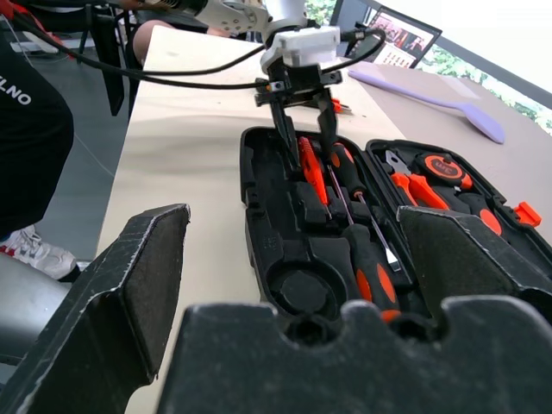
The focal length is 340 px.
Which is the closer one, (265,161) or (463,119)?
(265,161)

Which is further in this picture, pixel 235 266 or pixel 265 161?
pixel 265 161

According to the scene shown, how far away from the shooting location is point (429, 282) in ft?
0.28

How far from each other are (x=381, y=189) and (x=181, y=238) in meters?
0.28

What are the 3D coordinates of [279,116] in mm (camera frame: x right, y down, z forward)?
(8, -90, 350)

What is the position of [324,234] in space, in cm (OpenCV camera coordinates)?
(4.7, 2.6, 30.0)

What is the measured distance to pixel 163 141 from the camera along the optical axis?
372 millimetres

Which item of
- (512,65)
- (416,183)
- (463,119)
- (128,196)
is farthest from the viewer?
(512,65)

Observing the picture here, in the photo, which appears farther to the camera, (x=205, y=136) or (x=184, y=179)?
(x=205, y=136)

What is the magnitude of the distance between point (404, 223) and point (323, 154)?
288 millimetres

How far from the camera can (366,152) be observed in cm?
38.8

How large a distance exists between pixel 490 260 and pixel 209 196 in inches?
10.91

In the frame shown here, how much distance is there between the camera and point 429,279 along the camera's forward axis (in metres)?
0.09

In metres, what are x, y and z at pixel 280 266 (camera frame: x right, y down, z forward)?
(0.007, 0.047, 0.257)

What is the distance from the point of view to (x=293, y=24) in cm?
33.5

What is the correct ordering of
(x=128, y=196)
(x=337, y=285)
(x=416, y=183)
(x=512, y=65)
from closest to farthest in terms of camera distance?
(x=337, y=285), (x=128, y=196), (x=416, y=183), (x=512, y=65)

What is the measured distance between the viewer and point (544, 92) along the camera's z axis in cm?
77.3

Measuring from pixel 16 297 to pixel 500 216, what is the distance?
1.665 feet

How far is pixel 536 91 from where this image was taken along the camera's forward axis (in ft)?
2.59

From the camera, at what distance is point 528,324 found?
0.159ft

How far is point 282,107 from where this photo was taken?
0.35 meters

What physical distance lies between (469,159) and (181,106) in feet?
1.35

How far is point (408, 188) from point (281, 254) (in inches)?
7.07
